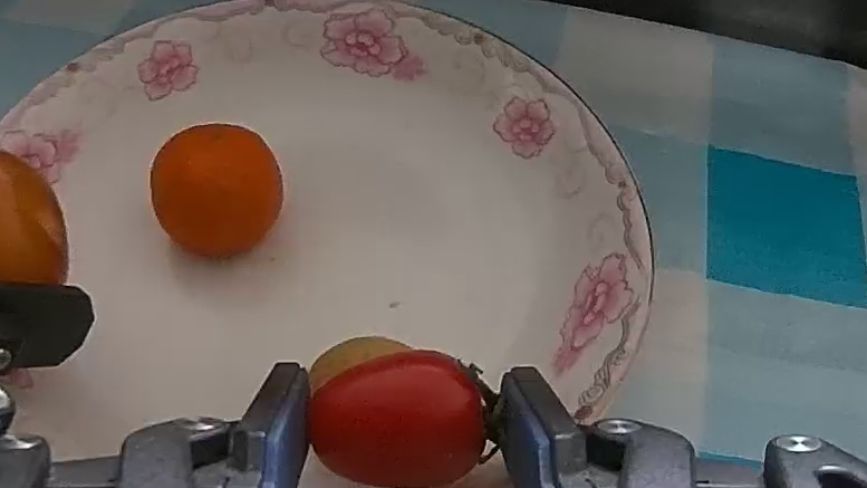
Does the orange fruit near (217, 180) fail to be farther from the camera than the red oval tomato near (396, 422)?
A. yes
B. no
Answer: B
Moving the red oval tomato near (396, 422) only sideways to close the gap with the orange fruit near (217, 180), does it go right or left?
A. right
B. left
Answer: B
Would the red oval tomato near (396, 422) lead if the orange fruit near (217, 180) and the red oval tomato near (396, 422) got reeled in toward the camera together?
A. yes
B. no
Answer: A
